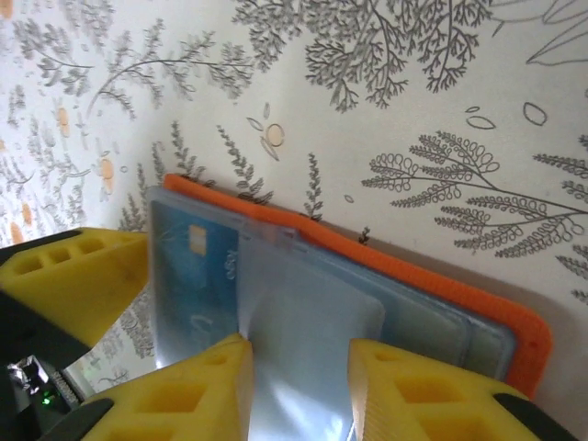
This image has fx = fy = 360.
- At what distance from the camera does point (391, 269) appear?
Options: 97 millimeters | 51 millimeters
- 97 millimeters
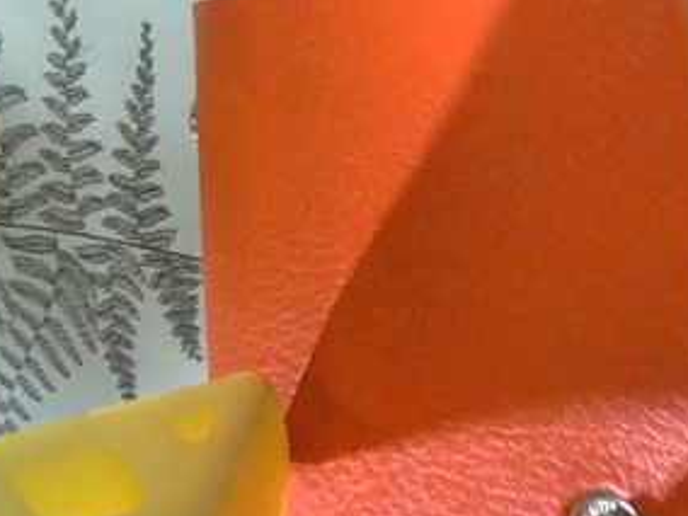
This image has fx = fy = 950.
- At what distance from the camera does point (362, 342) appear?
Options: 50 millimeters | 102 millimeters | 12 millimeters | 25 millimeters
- 102 millimeters
